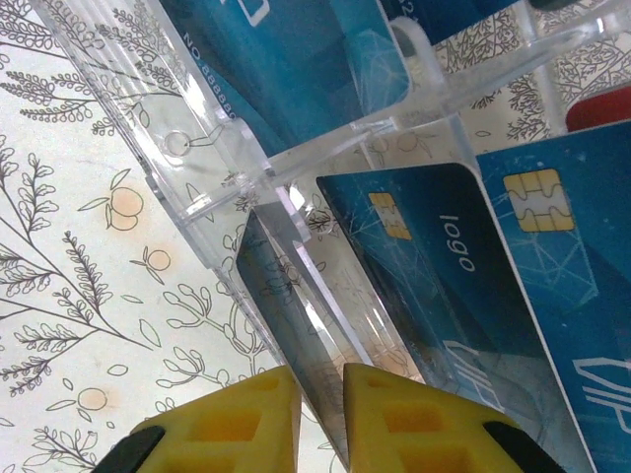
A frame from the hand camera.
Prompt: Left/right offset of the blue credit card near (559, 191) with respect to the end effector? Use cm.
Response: 4 centimeters right.

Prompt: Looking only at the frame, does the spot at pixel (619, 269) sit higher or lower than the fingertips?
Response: Higher.

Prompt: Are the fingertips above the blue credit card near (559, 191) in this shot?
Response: No.

